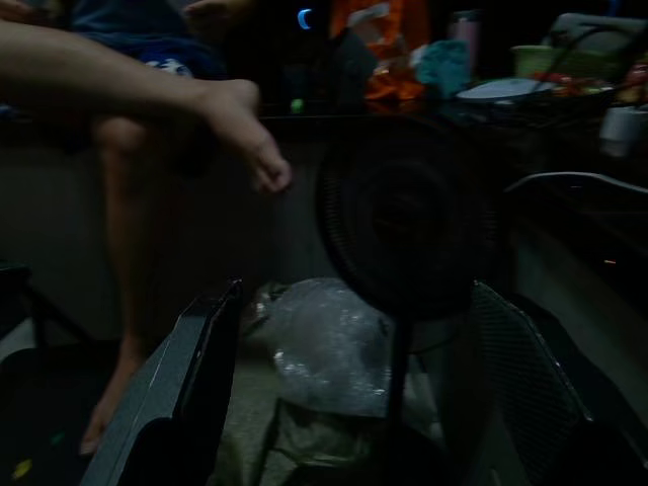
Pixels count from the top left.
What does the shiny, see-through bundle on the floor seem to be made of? Clear plastic
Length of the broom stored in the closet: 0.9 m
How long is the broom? 0.9 m
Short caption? Black fan and seated person in a dim room
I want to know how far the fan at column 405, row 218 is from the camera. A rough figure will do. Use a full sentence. The fan at column 405, row 218 has a depth from the camera of 652 mm.
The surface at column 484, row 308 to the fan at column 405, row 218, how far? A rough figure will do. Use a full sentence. The straight-line distance between the surface at column 484, row 308 and the fan at column 405, row 218 is 560 mm.
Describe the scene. A dim room is seen from between two dark gripper jaws, with a round black fan on a stand in the middle. On the left, a person with bare feet sits on a ledge, one leg crossed over the other. Assorted items, including an orange bag and a green basket, sit along the ledge, and a bundle of clear wrapping lies below.
